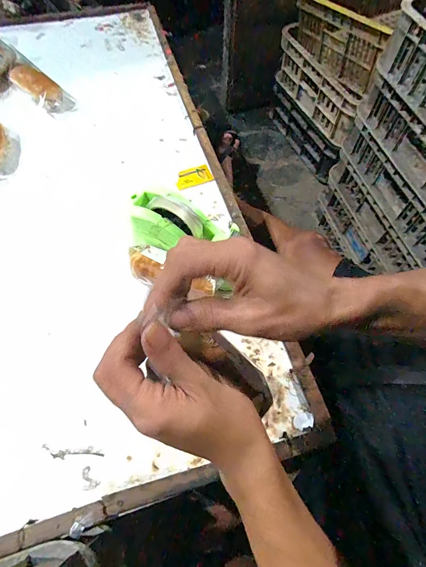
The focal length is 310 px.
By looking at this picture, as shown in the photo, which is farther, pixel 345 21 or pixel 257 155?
pixel 257 155

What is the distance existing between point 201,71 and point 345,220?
2.706ft

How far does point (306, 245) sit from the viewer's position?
602 mm

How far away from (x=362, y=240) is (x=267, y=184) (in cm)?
41.0

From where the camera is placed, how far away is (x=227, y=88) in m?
1.126

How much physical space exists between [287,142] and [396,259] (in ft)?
2.067

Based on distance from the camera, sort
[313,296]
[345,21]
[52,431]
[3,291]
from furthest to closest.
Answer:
[345,21]
[3,291]
[52,431]
[313,296]

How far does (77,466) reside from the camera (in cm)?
38.0

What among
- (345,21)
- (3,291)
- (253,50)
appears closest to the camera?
(3,291)

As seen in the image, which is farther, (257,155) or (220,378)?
(257,155)

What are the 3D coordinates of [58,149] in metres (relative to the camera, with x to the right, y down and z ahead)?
(-0.323, -0.280, 0.648)

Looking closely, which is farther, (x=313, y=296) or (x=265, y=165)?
(x=265, y=165)

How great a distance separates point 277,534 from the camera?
190 millimetres

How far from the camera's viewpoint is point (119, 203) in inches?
23.34

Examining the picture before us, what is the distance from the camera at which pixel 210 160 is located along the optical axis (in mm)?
632

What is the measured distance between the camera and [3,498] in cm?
36.1

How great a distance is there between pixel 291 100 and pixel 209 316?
104.6 cm

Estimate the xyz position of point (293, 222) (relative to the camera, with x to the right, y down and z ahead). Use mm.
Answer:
(249, -187, 934)

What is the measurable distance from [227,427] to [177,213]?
30.8cm

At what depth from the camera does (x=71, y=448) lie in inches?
15.38

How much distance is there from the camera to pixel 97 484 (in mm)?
371

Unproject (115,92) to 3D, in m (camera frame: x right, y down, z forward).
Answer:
(-0.236, -0.465, 0.753)

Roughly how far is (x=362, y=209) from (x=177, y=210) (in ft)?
1.674
